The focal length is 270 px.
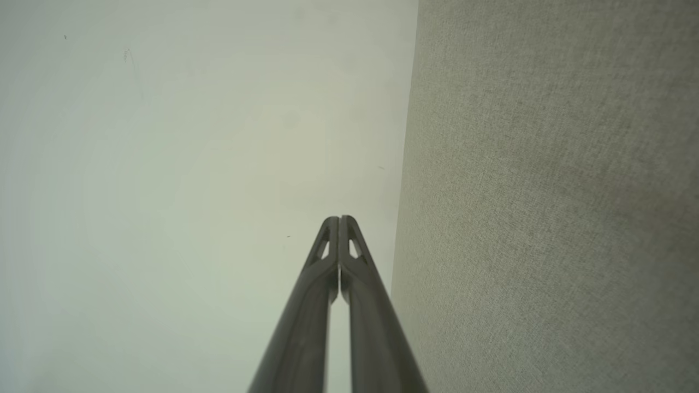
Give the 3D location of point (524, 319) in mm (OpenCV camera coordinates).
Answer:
(122, 71, 185)

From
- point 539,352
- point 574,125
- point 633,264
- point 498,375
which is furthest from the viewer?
point 498,375

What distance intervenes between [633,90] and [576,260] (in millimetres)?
87

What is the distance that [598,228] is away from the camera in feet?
0.44

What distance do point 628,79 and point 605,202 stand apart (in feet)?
0.19

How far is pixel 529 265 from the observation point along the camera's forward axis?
0.18 m

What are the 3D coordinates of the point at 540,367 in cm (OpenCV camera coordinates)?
(12.5, 9.8, 17.1)

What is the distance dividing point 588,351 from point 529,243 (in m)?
0.07

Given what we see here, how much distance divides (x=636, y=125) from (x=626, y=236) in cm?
5.0

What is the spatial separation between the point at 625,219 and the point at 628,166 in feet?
0.08

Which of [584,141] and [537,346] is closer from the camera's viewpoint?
[584,141]

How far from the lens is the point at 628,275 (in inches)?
4.71

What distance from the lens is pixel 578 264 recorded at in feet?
0.47

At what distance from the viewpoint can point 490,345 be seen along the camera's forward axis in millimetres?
221

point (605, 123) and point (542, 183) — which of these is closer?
point (605, 123)

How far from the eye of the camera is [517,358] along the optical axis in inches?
7.54

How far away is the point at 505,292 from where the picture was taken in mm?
202

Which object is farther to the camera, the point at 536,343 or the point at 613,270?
the point at 536,343

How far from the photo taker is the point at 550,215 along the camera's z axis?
0.16 metres

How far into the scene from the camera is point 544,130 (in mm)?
163

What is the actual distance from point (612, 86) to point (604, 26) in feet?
0.10

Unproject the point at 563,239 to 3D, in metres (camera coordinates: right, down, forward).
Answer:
(0.124, 0.013, 0.153)

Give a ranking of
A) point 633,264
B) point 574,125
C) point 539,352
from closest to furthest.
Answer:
1. point 633,264
2. point 574,125
3. point 539,352
